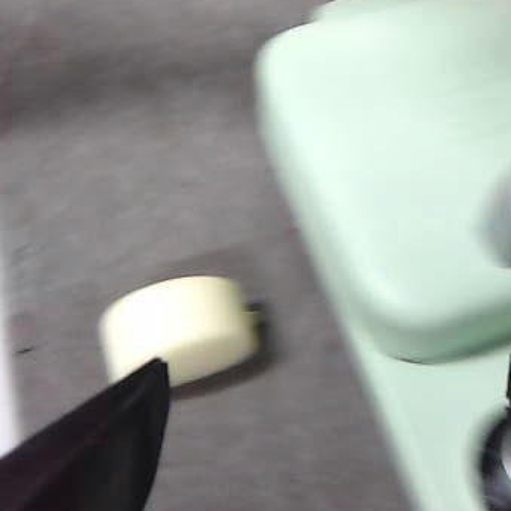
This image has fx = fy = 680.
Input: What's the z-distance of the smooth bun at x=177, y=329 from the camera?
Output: It's 286 mm away.
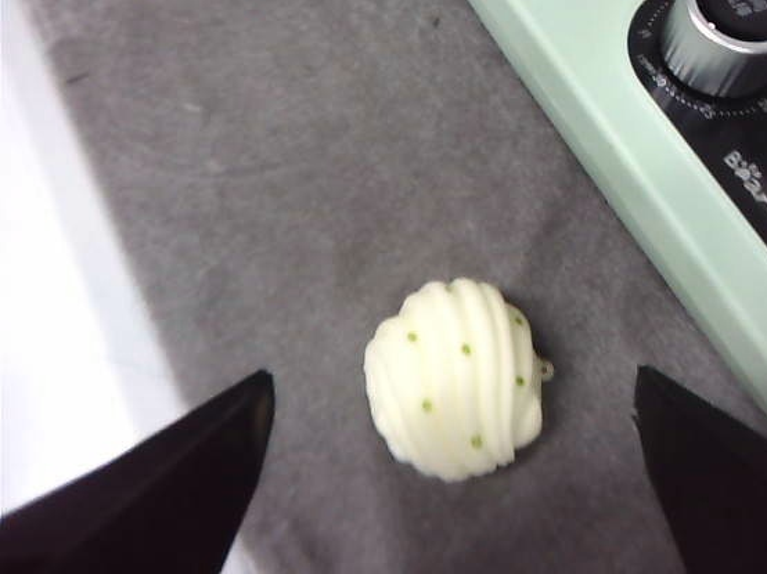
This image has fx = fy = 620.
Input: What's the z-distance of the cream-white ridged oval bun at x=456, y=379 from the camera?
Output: It's 163 mm away.
